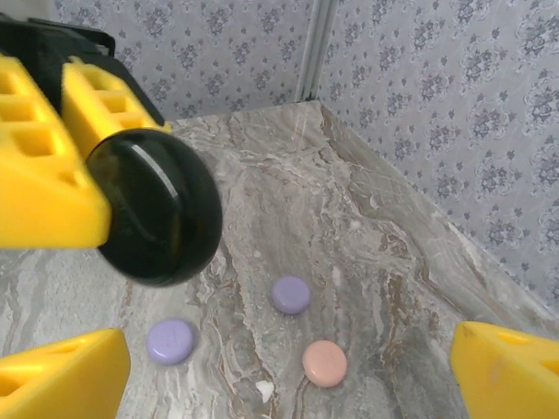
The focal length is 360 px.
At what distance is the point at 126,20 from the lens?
0.60 m

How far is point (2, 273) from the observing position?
0.43m

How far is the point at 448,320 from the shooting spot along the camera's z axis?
47.1 centimetres

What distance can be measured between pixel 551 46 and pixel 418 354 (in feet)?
1.31

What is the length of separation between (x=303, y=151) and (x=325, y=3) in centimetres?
32.4

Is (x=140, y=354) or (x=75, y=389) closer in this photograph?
(x=75, y=389)

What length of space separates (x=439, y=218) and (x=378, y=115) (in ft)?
0.80

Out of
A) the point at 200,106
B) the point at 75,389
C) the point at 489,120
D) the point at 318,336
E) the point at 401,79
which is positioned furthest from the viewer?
the point at 200,106

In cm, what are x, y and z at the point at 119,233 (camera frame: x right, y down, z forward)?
(-4.0, 0.6, 9.0)

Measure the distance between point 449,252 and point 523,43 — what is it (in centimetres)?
30.4

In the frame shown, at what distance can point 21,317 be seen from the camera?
39.6 cm

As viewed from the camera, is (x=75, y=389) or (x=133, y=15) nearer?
(x=75, y=389)

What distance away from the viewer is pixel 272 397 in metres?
0.37

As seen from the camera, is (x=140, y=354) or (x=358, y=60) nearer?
(x=140, y=354)

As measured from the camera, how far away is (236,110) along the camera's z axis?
32.85 inches

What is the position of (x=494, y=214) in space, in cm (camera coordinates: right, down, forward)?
(34.1, 0.7, 56.0)

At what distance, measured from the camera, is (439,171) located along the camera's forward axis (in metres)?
0.63

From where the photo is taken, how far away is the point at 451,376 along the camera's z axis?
41.7cm

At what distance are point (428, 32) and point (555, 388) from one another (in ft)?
2.07

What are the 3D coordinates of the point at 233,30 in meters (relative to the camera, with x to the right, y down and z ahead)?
(-0.090, -0.352, 0.703)

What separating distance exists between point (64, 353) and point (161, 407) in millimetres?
327

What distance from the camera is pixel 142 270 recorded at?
9.2 cm

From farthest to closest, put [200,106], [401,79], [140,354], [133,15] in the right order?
[200,106] > [401,79] > [133,15] > [140,354]
